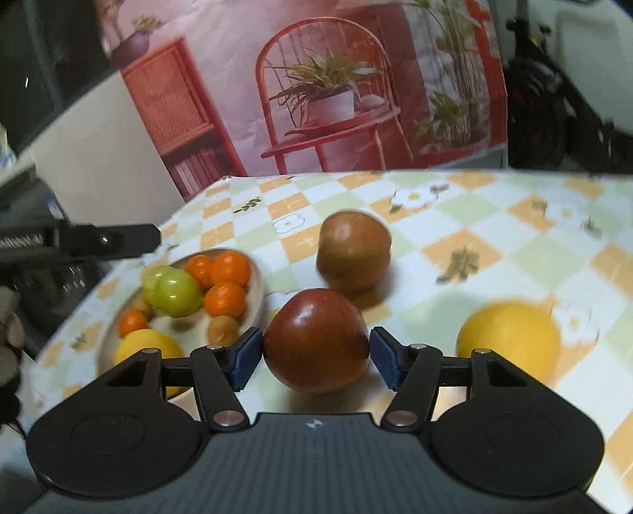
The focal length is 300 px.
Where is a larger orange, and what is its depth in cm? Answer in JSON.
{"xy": [232, 266], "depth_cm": 26.4}
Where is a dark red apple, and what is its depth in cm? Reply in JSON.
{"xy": [315, 341], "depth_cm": 11.7}
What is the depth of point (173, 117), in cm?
67.8
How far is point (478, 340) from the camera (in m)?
0.120
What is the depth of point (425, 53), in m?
0.726
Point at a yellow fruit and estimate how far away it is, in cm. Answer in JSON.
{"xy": [519, 331], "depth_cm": 11.1}
